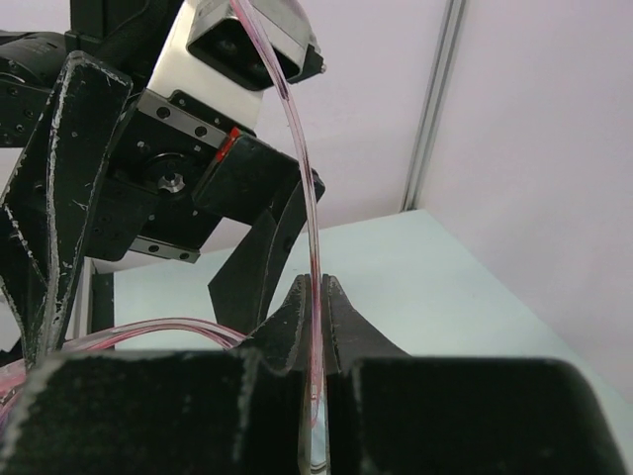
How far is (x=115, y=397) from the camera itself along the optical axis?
0.032 metres

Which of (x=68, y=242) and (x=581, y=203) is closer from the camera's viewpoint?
(x=68, y=242)

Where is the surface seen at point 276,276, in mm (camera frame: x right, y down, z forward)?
(-26, 21, 224)

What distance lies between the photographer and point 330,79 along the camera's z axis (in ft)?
2.345

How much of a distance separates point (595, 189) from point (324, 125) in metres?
0.470

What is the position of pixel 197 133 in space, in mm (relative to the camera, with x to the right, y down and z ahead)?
(-64, -55, 199)

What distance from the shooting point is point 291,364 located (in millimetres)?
68

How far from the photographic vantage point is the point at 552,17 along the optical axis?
0.555 meters

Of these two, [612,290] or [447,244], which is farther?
[447,244]

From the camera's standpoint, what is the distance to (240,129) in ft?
0.688

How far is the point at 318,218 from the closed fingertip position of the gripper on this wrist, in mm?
753

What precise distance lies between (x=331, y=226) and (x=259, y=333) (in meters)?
0.839

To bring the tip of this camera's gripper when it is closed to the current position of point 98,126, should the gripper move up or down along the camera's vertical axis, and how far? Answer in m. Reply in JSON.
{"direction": "up", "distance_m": 0.063}

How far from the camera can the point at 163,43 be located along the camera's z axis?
8.75 inches

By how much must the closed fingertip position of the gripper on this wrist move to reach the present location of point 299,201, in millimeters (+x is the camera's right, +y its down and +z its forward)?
(-12, -40, 79)

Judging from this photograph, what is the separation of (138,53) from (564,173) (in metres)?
0.602

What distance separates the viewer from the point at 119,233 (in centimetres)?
20.7

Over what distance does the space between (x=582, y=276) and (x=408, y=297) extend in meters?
0.276

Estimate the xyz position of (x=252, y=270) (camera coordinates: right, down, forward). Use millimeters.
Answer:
(-39, 18, 224)

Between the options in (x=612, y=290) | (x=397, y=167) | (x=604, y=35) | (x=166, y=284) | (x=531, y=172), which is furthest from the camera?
(x=397, y=167)

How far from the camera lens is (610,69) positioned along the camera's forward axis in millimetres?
502

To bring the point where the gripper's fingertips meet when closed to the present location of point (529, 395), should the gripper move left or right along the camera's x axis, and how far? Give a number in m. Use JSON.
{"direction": "right", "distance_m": 0.019}

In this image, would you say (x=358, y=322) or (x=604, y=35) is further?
(x=604, y=35)

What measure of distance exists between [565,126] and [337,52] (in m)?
0.391

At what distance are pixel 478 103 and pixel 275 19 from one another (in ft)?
2.123

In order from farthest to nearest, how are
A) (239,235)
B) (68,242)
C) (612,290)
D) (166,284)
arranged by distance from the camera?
(239,235)
(166,284)
(612,290)
(68,242)

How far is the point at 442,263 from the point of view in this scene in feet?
2.605
